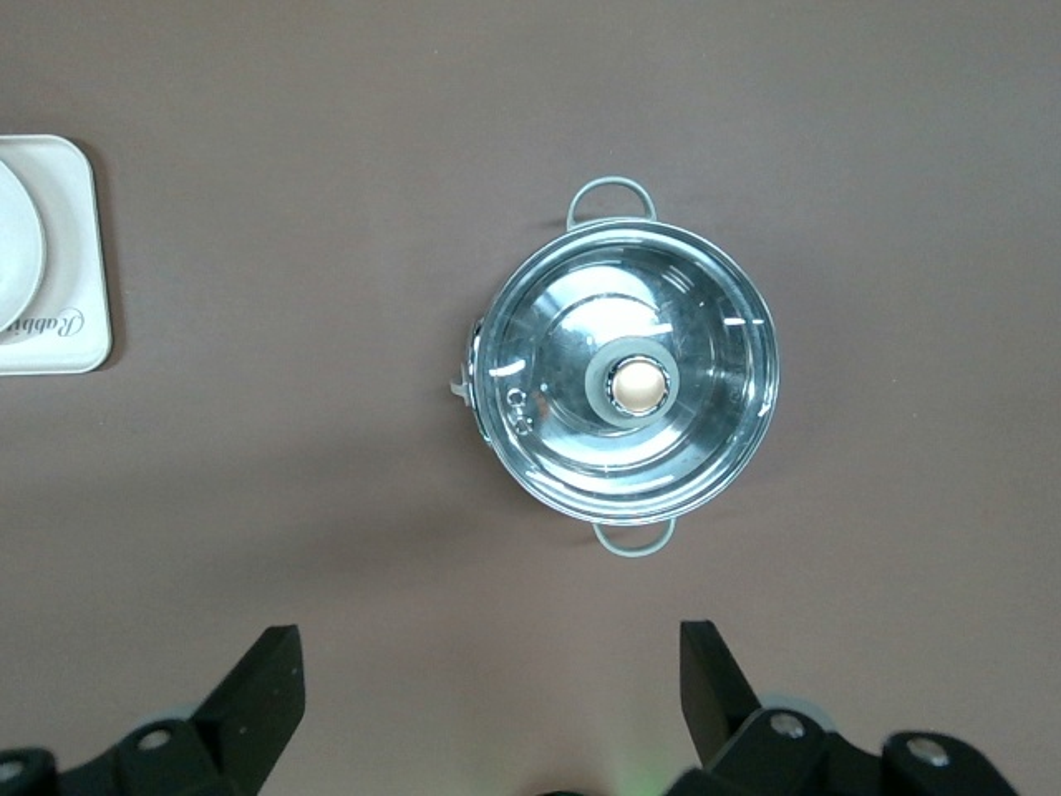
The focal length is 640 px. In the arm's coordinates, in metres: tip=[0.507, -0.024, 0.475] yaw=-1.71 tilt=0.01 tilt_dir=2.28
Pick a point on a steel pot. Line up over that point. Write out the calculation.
Steel pot: pixel (617, 382)
Spot straight below the gripper: (520, 417)
Gap right in the picture ≈ 0.071 m
Gap up in the picture ≈ 0.035 m
Picture right, in the arm's axes = (cos(yaw), sin(yaw)) = (cos(-1.71), sin(-1.71)) = (-0.139, -0.990)
Picture up, in the arm's axes = (-sin(yaw), cos(yaw)) = (0.990, -0.139)
Move = gap right × picture right + gap up × picture up = 0.071 × (-0.139, -0.990) + 0.035 × (0.990, -0.139) = (0.025, -0.075) m
Goal = tip + move = (0.507, -0.024) + (0.025, -0.075) = (0.532, -0.099) m
Length of the move = √(0.025² + (-0.075)²) = 0.079 m
Already lined up (within 0.02 m)? 0.079 ≥ 0.02, so no
